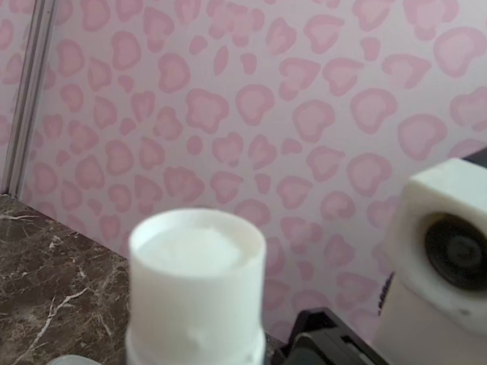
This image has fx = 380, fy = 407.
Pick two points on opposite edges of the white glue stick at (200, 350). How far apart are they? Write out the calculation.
Physical span ≈ 2.4 cm
Opposite edges: (125, 350), (264, 351)
Apparent span = sqrt((264 - 125)^2 + (351 - 350)^2) = 139 px
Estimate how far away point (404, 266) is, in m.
0.109
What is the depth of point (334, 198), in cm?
68.7
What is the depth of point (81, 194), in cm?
84.5
